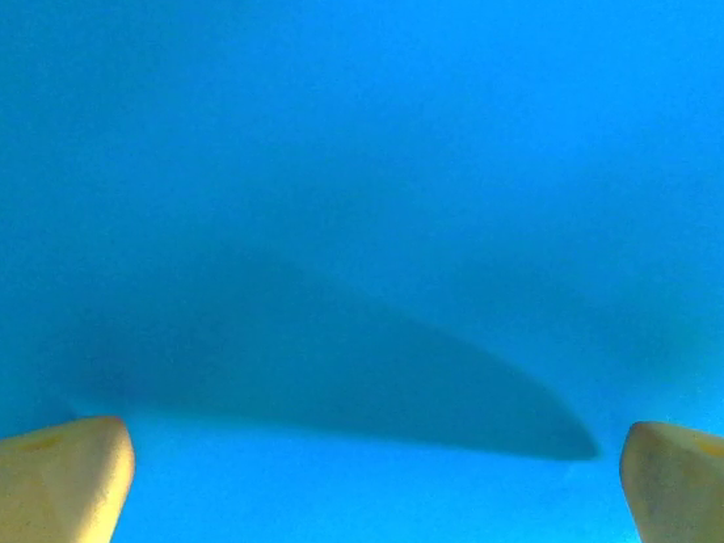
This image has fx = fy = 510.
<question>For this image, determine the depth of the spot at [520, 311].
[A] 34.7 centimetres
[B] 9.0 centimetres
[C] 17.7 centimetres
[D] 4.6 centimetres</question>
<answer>B</answer>
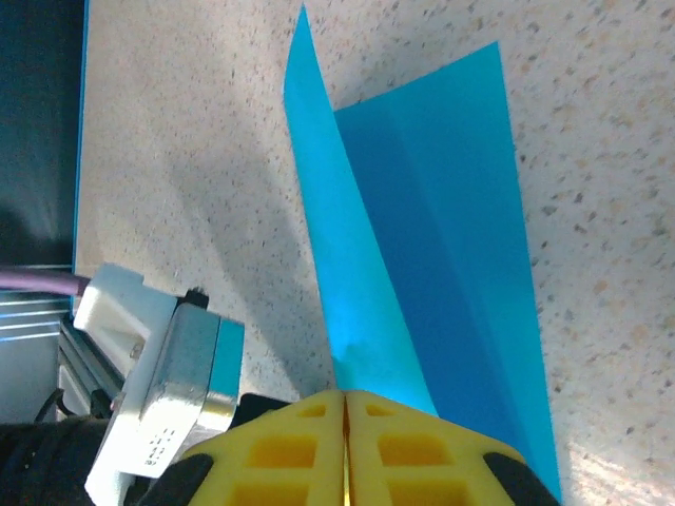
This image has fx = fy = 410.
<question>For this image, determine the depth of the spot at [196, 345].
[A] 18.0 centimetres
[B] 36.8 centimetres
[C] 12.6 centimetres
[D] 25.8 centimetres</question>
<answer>C</answer>
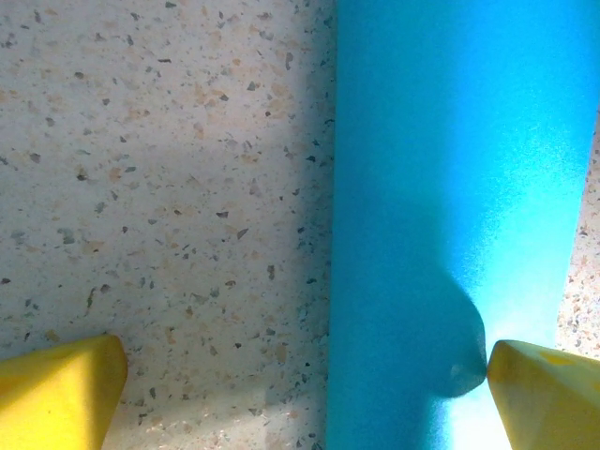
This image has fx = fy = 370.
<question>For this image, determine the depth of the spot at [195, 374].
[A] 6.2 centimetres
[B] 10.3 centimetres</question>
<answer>B</answer>
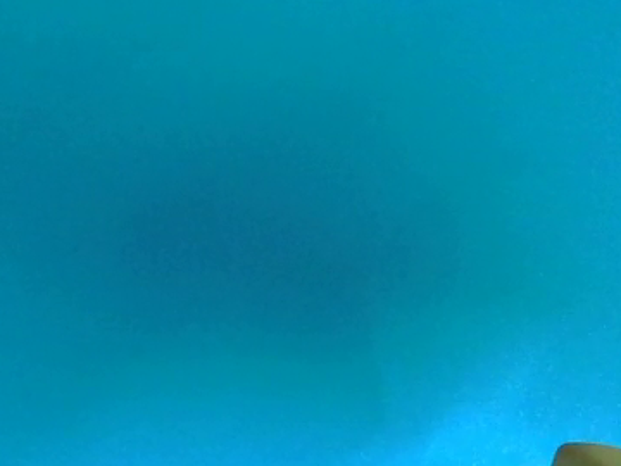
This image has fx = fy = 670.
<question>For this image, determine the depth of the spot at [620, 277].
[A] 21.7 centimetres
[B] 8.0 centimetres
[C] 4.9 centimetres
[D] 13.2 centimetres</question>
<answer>D</answer>
